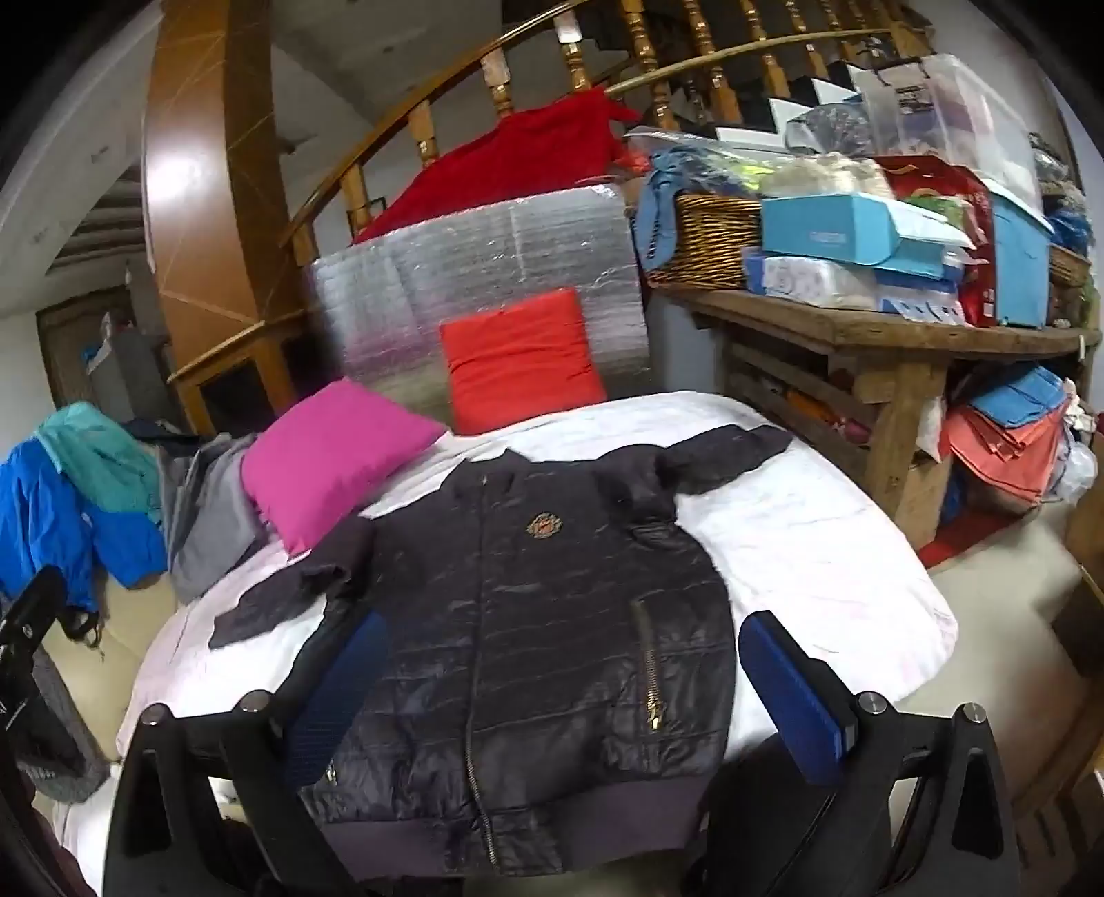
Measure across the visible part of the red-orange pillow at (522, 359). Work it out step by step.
Actual span: about 40.3 cm
Endpoints: (449, 379), (587, 343)
Apparent span = sqrt((587 - 449)^2 + (379 - 343)^2) = 143 px
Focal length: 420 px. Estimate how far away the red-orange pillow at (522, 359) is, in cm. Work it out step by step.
Distance from the camera = focal length * actual span / apparent span = 420 * 40.3 / 143 = 118.4 cm
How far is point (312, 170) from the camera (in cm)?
101.2
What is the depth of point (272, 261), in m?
0.951
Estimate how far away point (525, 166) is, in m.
0.970
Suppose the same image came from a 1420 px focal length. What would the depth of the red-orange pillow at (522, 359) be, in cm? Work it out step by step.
Distance from the camera = focal length * actual span / apparent span = 1420 * 40.3 / 143 = 400.2 cm
